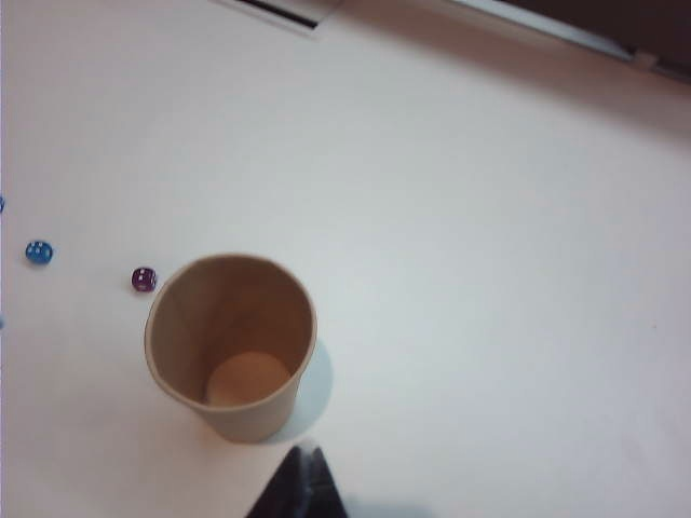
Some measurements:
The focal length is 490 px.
[request] How much more distant from the viewpoint is the spot at 167,221 than the spot at 104,468?
[reply] 96 millimeters.
[request] What's the camera's distance to the spot at 570,161?
[reply] 431 millimeters.
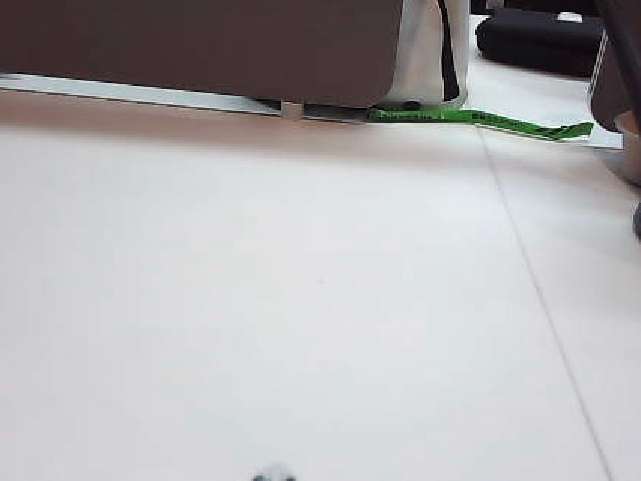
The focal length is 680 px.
[request] How much more distant from the viewpoint is the spot at 286,45 than the spot at 241,356?
[reply] 299 millimeters.
[request] What's the camera's distance to the spot at 53,400?
[reply] 334 millimeters.
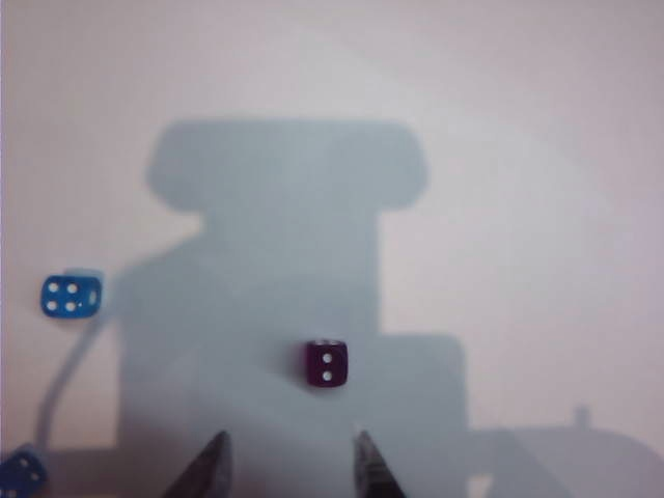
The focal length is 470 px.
[request] What's the camera's distance to the spot at 593,431?
[reply] 150 millimeters.
